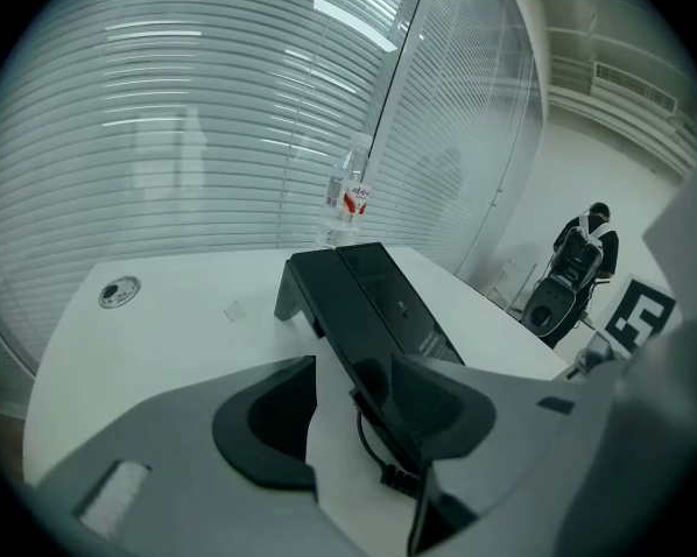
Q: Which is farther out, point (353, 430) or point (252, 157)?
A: point (252, 157)
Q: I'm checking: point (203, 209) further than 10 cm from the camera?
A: Yep
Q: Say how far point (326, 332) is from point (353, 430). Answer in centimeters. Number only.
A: 9.3
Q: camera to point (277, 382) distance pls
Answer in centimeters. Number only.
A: 7.1
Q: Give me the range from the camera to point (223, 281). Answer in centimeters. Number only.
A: 22.5
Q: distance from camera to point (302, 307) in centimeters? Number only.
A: 13.3
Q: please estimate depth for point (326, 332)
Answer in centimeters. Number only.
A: 11.9
